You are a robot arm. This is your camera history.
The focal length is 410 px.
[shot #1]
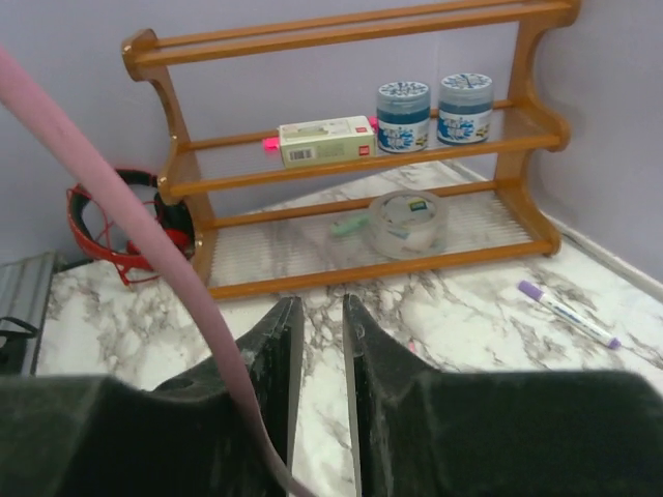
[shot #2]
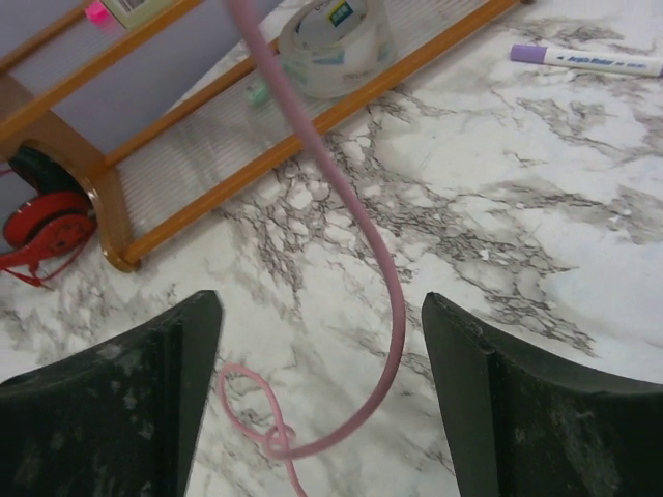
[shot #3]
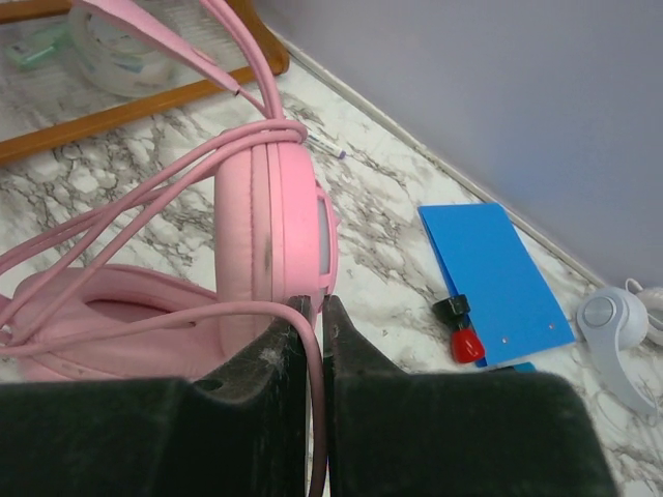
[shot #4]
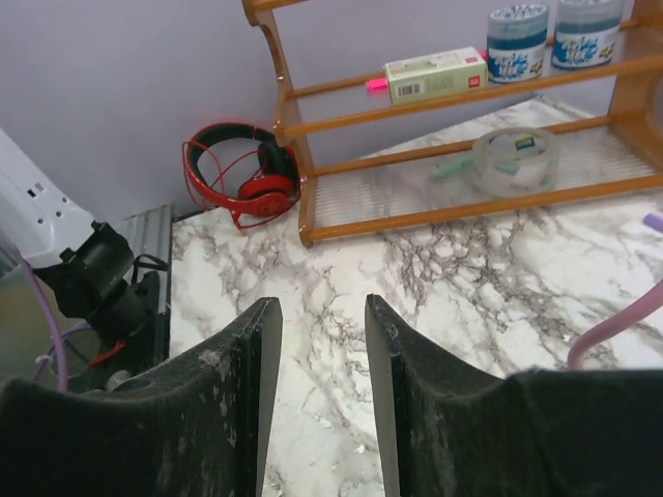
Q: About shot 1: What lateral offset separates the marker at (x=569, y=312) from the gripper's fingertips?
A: 27.7cm right.
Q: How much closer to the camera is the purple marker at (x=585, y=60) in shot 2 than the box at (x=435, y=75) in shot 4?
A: 13.4cm.
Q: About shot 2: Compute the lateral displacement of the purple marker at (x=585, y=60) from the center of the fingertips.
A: 21.6cm right.
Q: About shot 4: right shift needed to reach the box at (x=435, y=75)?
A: Yes.
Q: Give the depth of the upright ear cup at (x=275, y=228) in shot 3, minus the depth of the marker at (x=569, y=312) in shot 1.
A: -30.3cm.
